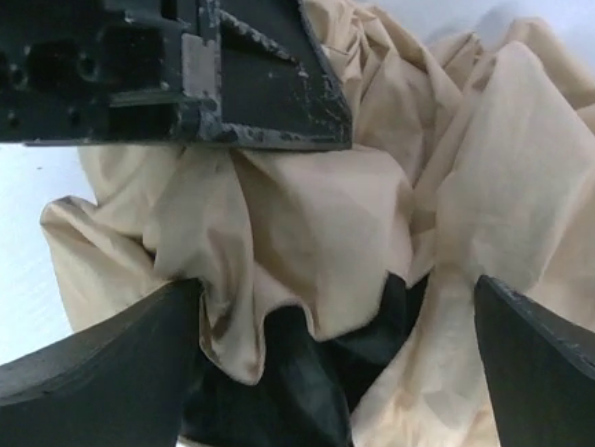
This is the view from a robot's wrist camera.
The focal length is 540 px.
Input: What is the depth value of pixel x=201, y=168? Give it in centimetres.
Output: 13.5 centimetres.
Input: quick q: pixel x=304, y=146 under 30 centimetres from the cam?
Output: Yes.
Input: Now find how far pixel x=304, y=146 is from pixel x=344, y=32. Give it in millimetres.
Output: 56 millimetres.
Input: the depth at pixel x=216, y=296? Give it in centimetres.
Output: 13.8 centimetres.
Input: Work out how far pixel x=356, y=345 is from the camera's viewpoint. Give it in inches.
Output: 5.9 inches.
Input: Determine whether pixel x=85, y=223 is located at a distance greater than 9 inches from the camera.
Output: No.
